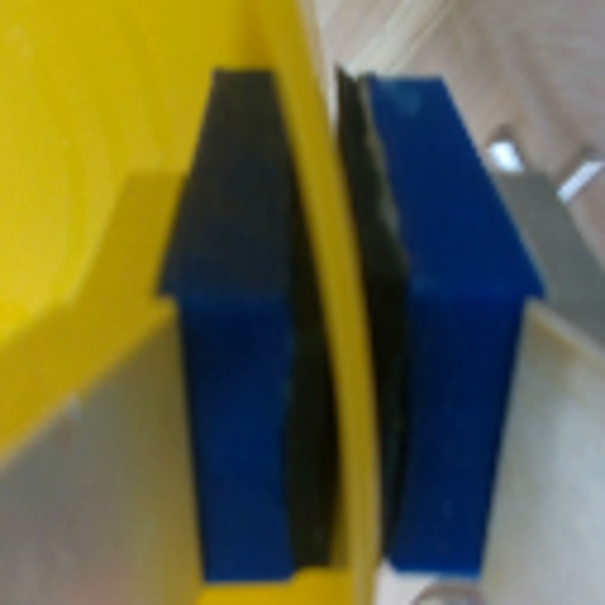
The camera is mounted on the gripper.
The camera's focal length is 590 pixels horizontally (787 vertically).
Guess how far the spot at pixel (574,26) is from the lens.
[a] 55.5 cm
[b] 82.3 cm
a
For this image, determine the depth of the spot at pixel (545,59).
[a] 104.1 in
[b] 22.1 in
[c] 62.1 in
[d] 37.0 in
b
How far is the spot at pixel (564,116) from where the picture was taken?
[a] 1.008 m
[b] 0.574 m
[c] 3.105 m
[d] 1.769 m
b
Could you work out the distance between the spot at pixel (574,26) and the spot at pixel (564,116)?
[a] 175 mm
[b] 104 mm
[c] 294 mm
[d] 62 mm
d
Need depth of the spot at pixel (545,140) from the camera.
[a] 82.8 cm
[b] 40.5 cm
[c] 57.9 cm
c
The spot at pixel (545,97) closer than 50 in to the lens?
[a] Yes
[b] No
a
